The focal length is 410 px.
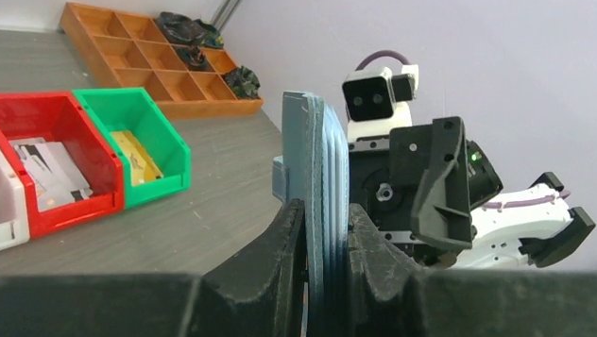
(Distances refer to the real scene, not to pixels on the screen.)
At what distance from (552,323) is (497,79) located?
849 millimetres

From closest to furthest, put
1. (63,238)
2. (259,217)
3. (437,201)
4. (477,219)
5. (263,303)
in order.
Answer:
1. (263,303)
2. (437,201)
3. (477,219)
4. (63,238)
5. (259,217)

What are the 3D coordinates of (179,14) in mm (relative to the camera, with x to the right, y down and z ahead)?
(-274, -358, 959)

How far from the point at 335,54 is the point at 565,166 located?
0.534 metres

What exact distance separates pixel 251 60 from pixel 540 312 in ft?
3.540

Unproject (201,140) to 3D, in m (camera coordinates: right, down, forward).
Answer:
(-0.191, -0.057, 0.827)

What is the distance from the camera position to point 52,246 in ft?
1.714

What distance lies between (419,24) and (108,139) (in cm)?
62.8

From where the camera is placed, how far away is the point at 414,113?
86.9cm

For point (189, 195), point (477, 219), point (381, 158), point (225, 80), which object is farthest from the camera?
point (225, 80)

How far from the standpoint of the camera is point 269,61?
1.033 metres

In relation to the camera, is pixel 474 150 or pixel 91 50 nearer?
pixel 474 150

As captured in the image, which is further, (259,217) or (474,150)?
(259,217)

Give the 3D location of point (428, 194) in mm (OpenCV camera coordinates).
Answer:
(78, 16, 239)

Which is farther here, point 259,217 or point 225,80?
point 225,80

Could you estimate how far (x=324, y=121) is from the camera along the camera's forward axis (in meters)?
0.114

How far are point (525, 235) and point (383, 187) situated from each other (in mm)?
289

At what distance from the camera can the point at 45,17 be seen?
76.9 cm

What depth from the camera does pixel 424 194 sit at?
24.0cm

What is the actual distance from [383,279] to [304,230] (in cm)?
4.3

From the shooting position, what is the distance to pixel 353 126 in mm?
362

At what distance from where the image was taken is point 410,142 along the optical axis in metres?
0.316

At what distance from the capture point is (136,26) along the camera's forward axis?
35.24 inches
